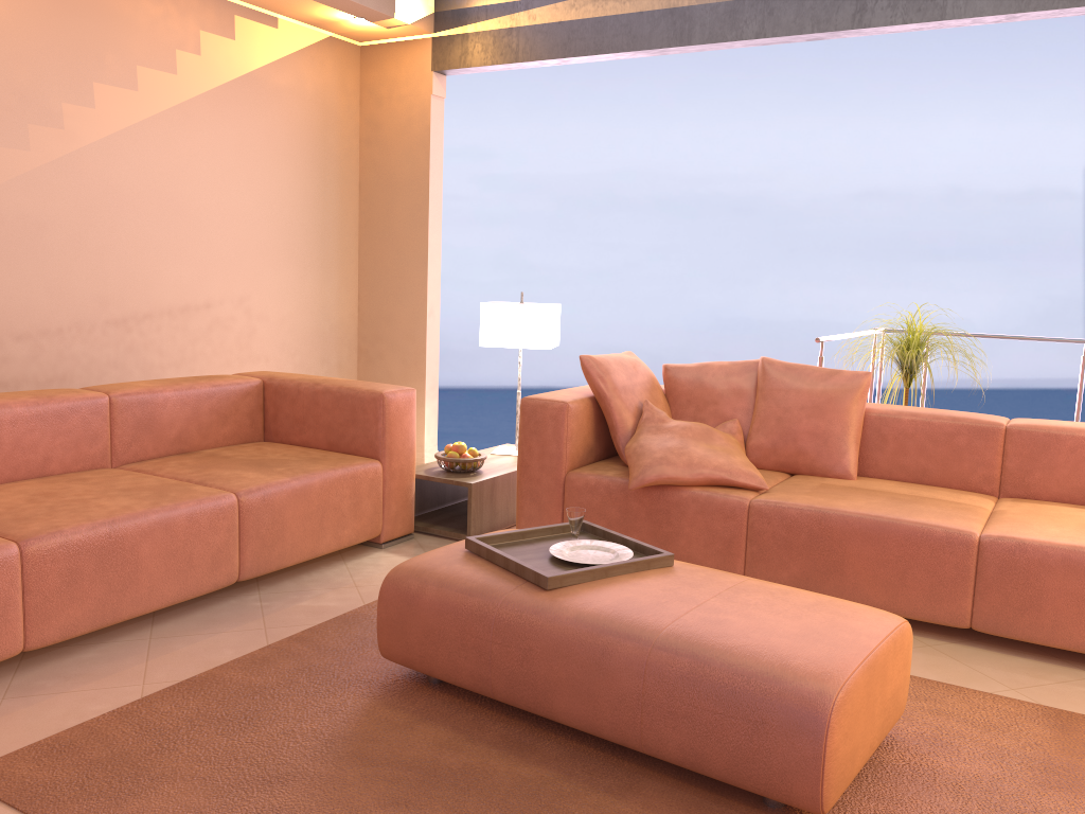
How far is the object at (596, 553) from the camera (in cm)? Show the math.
Endpoints: (549, 551), (632, 551)
Physical span ~ 23.8 cm
Span in the image = 632 - 549 = 83 px
Focal length ~ 940 px
Depth = focal length * physical span / span in the image = 940 * 23.8 / 83 = 269.5 cm
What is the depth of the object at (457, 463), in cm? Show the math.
Endpoints: (434, 456), (486, 460)
Physical span ~ 23.4 cm
Span in the image = sqrt((486 - 434)**2 + (460 - 456)**2) = 52 px
Depth = focal length * physical span / span in the image = 940 * 23.4 / 52 = 423.0 cm
